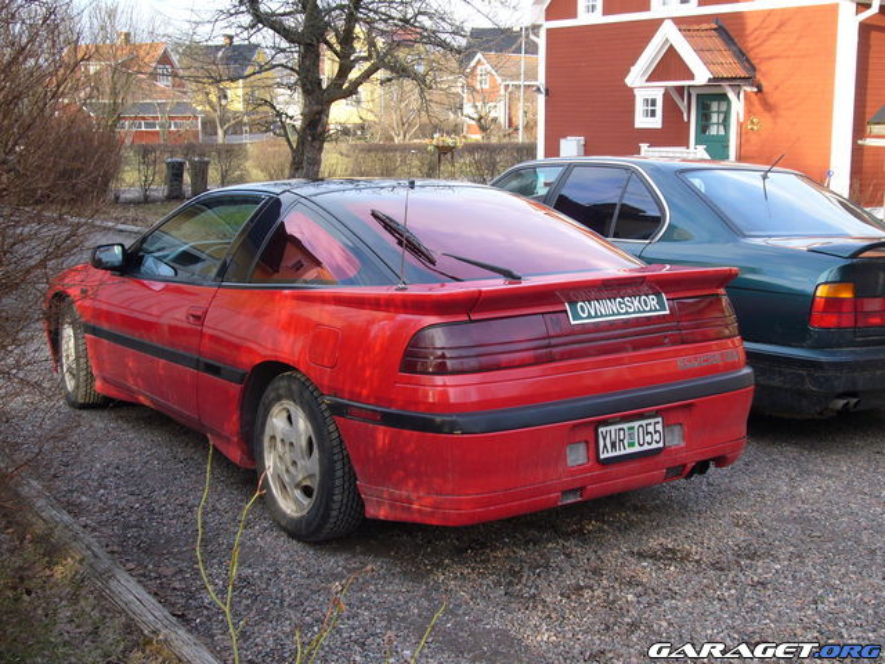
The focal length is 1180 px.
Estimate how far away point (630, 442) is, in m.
4.060
